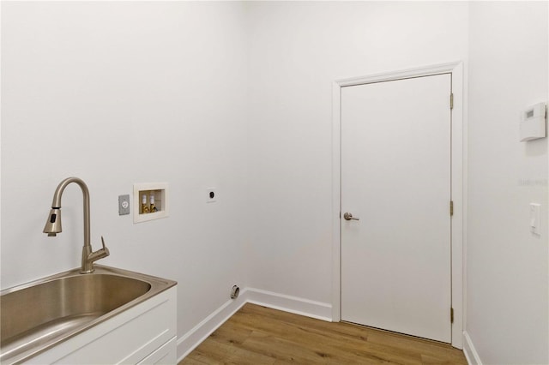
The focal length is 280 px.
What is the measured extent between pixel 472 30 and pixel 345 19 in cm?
95

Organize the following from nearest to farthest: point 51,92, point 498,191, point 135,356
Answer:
1. point 135,356
2. point 51,92
3. point 498,191

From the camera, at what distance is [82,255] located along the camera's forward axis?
1280 millimetres

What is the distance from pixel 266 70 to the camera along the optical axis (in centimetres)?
271

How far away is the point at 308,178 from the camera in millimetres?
2539

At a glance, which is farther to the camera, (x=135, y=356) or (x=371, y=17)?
(x=371, y=17)

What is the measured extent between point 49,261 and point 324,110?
2.14m

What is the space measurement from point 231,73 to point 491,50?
1.91 m

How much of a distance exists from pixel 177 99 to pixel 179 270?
1.19 m

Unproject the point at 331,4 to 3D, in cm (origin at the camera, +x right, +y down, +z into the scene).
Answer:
(50, -156, 243)

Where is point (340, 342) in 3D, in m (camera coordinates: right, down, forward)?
(0.51, 1.23, 2.14)

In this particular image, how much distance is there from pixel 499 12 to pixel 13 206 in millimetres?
2497

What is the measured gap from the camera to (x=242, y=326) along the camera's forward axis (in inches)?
92.7

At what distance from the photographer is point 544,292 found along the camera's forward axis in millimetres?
1057

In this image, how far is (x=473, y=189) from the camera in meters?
1.92

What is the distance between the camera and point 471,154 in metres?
1.97

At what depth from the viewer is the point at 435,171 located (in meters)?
2.11

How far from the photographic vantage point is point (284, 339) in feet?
7.13

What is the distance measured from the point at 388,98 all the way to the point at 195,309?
7.36 ft

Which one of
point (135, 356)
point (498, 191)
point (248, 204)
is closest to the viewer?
point (135, 356)

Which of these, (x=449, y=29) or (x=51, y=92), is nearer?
(x=51, y=92)

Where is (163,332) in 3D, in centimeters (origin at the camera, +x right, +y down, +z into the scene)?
(-46, 62, 114)

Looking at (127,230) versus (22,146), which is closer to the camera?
(22,146)
